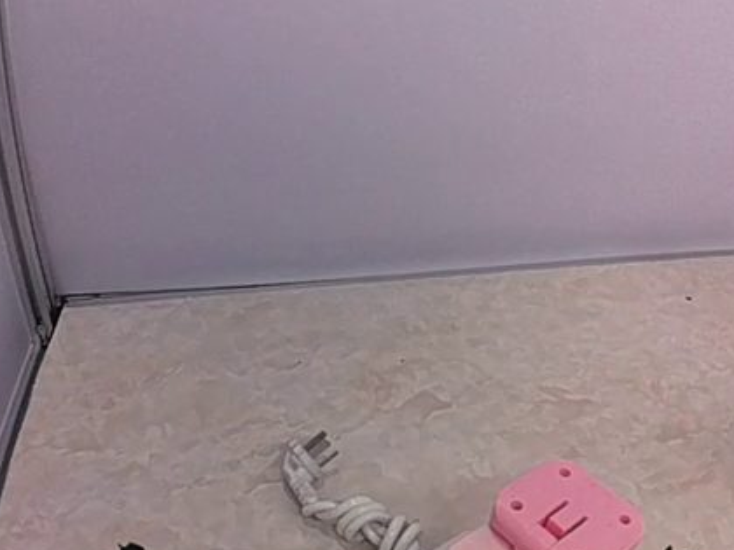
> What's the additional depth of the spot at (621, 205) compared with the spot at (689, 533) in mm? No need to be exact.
342 mm behind.
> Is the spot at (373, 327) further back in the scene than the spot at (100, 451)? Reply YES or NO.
YES
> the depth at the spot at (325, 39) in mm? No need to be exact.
The depth is 544 mm.
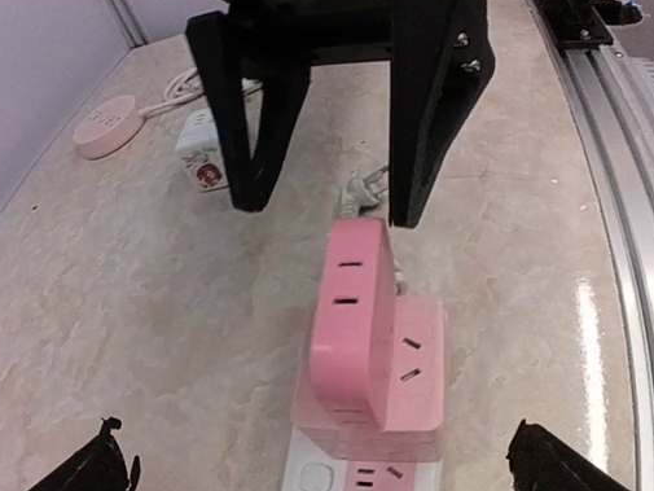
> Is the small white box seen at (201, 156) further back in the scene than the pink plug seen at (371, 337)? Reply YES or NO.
YES
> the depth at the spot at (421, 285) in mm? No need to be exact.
The depth is 296 mm.
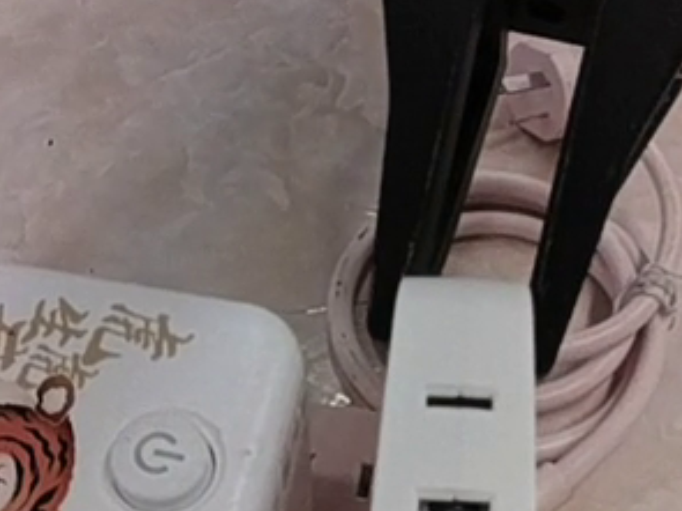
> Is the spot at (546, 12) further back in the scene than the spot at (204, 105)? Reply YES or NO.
NO
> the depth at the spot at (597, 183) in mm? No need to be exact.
The depth is 105 mm.
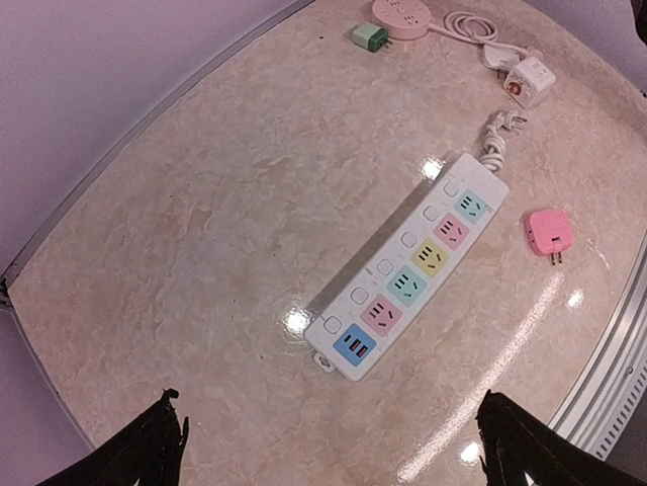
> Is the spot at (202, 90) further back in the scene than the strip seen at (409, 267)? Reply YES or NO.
YES
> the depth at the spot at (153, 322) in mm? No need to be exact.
The depth is 407 mm.
